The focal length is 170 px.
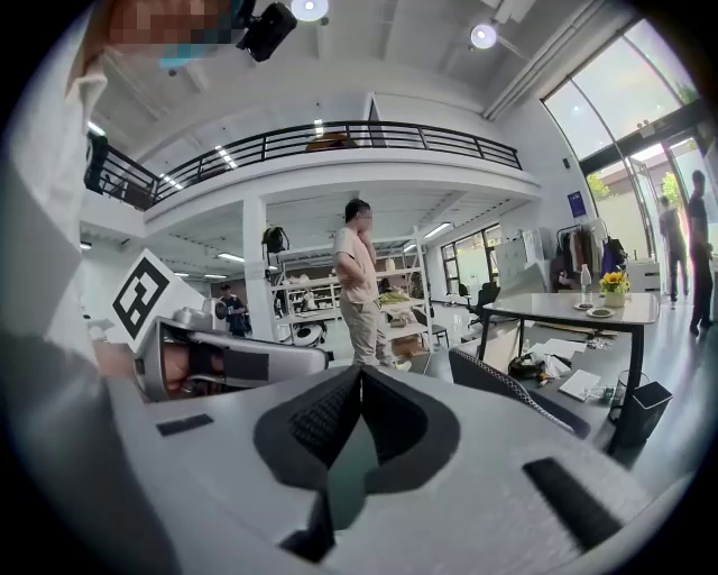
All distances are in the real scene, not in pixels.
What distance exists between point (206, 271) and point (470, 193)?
29.135 ft

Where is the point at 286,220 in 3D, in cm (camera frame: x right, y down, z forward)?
(-159.3, -130.6, 334.3)

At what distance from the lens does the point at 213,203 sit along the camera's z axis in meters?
1.84

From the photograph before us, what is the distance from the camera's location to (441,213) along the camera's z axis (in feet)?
11.93

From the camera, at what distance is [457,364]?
17.63 inches

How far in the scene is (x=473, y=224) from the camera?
4772 mm

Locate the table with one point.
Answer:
[546, 304]

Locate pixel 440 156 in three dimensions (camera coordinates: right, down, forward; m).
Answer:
(1.204, -1.899, 2.092)

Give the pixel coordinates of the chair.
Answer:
[506, 391]

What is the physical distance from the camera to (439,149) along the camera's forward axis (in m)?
2.46

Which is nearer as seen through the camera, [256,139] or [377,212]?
[256,139]

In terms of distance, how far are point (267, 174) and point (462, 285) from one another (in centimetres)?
673.2

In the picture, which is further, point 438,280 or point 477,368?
point 438,280

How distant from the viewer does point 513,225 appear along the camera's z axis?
3405mm

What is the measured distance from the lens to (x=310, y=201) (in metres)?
2.80

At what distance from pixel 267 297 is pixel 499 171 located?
14.176ft

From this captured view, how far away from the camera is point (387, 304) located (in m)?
2.25

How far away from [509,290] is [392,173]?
12.339 ft

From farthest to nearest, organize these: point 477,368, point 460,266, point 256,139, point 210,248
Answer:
1. point 460,266
2. point 210,248
3. point 256,139
4. point 477,368
